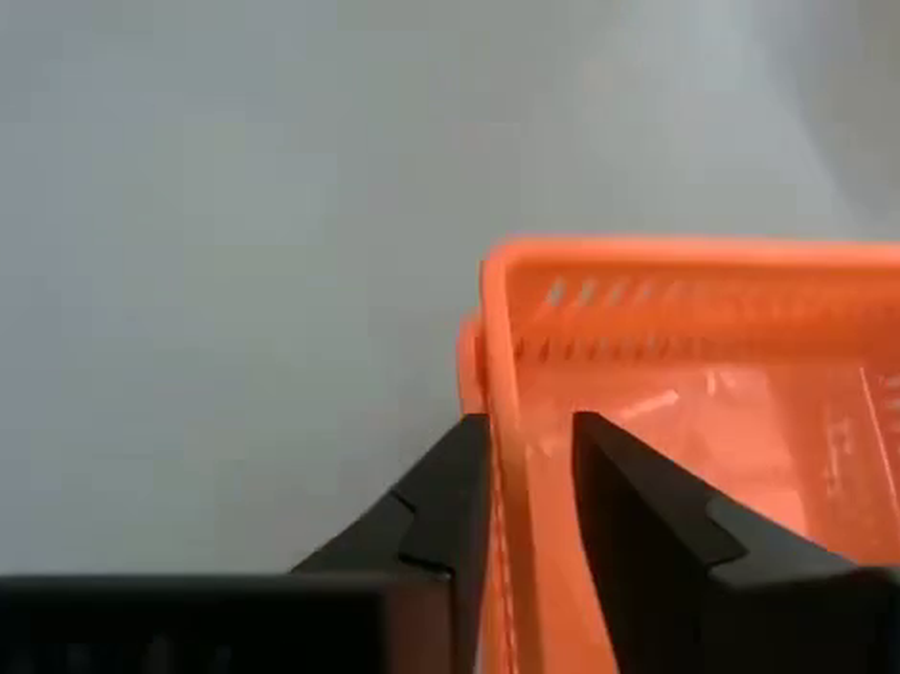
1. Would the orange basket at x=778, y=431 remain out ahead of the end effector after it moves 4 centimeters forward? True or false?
true
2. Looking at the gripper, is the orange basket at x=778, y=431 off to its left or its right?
right
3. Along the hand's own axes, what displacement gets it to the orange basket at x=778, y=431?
7.5 centimeters right, then 3.3 centimeters down, then 6.6 centimeters forward
